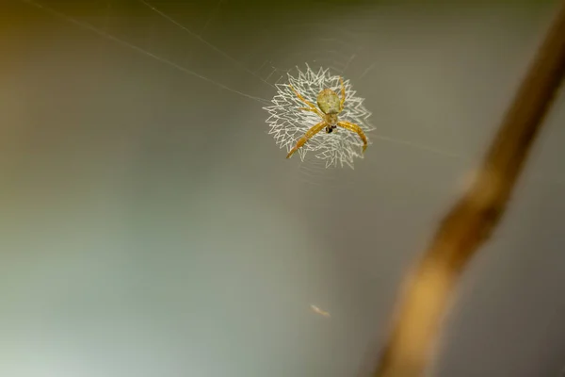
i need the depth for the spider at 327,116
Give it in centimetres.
Approximately 5.1 centimeters.

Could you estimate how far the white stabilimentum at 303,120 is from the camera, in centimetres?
Depth: 5.1 centimeters.

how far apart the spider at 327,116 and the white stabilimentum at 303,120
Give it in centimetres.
I get 0.3 centimeters.

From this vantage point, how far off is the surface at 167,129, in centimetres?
Approximately 4.7 centimeters.

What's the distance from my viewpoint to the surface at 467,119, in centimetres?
The camera is 5.1 centimeters from the surface at 467,119.

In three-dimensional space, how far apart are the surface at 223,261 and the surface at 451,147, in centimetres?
Best guess: 3.0 centimeters.

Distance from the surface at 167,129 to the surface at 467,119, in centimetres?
Approximately 3.5 centimeters.

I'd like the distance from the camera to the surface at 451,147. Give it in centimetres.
Somewhere near 5.2 centimeters.

